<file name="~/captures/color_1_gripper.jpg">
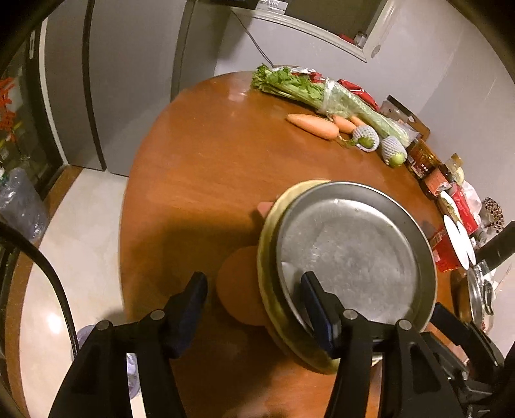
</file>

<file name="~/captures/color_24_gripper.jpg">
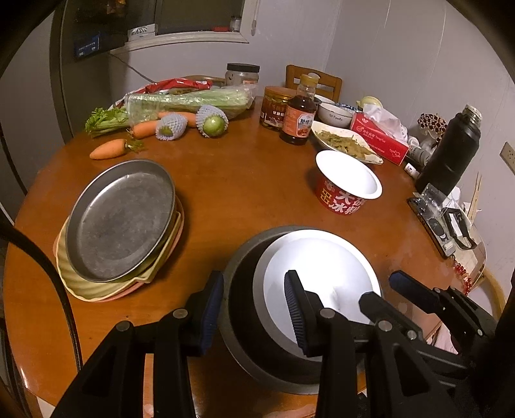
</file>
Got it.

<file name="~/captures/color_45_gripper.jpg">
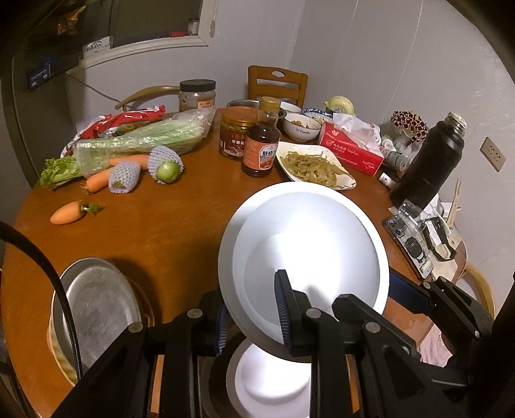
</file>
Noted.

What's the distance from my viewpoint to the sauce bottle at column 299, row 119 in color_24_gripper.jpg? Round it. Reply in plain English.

Approximately 0.34 meters.

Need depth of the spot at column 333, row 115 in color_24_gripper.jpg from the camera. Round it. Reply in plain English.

Close to 0.46 meters.

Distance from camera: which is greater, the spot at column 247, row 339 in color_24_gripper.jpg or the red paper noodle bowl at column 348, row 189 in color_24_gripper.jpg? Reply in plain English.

Farther: the red paper noodle bowl at column 348, row 189 in color_24_gripper.jpg

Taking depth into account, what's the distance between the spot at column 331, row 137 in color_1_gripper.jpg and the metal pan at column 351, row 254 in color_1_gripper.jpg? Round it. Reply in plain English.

Close to 0.23 meters.

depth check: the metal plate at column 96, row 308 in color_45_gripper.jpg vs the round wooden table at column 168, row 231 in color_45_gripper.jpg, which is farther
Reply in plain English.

The round wooden table is further away.

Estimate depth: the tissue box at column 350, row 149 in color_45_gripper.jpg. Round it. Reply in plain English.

Looks like 0.43 meters.

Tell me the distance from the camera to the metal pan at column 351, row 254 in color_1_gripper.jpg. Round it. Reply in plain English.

Maybe 0.14 meters.

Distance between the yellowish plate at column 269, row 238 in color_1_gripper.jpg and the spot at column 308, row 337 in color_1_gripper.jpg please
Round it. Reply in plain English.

Roughly 0.06 meters in a straight line.

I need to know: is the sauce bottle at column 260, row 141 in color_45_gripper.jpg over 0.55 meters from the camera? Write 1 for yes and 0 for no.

0

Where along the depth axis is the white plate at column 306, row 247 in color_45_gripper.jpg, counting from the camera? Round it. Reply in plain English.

Looks like 0.15 meters.

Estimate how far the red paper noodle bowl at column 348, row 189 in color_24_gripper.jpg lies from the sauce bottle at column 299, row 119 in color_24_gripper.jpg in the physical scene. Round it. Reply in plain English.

Around 0.20 meters, point to point.

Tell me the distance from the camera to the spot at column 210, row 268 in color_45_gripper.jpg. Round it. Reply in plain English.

0.25 meters.

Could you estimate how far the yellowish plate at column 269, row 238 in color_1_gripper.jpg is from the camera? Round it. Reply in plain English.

It's roughly 0.12 meters from the lens.

